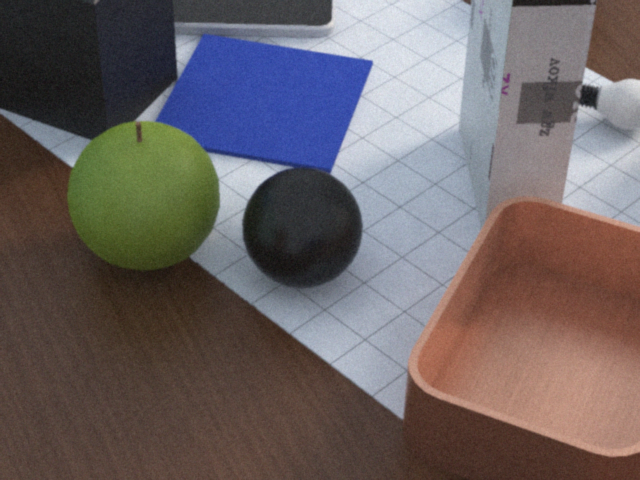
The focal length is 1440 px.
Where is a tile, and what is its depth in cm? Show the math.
Location: (267, 101)
Edges: (174, 87), (351, 117)
Apparent size = sqrt((351 - 174)^2 + (117 - 87)^2) = 180 px
Real size: about 10.1 cm
Distance = focal length * real size / apparent size = 1440 * 10.1 / 180 = 80.8 cm
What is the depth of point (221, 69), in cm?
81.0
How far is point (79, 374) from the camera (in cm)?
64.3
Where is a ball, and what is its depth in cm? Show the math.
Location: (302, 227)
Edges: (242, 227), (362, 227)
Apparent size = 362 - 242 = 120 px
Real size: about 5.5 cm
Distance = focal length * real size / apparent size = 1440 * 5.5 / 120 = 66.0 cm
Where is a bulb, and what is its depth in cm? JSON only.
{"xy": [615, 102], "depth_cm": 76.5}
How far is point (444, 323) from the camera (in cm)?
62.4
